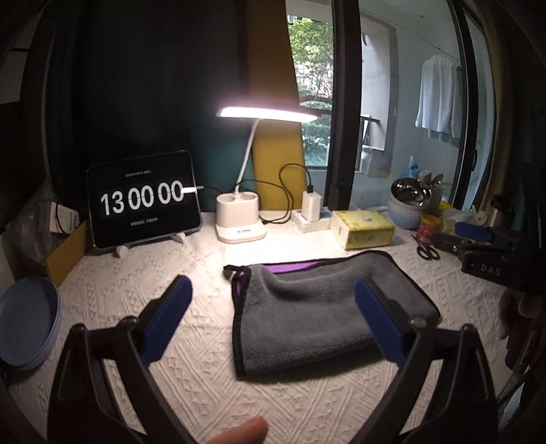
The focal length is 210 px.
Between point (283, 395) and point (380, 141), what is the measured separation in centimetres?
252.3

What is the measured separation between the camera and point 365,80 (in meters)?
1.949

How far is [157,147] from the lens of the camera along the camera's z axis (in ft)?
1.310

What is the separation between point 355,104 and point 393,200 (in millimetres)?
312

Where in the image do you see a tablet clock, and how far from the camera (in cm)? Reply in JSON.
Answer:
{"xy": [145, 203], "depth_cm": 37.5}

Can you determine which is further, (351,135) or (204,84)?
(351,135)

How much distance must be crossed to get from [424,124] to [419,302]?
194.6cm

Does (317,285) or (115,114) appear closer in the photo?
(317,285)

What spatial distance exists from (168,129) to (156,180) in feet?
0.381

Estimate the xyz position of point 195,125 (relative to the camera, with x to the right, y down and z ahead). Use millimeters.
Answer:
(-164, -206, 398)

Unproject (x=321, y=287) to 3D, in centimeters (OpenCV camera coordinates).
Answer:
(7.0, 9.2, 27.5)

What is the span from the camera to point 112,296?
241mm

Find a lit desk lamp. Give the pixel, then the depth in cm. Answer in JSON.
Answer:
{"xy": [241, 219], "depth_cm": 44.5}

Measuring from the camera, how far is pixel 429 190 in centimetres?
43.5

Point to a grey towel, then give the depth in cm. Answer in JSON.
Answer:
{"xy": [307, 314], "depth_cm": 24.9}

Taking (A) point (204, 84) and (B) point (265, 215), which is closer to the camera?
(A) point (204, 84)

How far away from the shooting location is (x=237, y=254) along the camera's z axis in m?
0.381

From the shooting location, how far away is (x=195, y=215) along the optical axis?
428mm

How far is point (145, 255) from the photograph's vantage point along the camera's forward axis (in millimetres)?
347

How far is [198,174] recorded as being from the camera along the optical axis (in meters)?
0.451
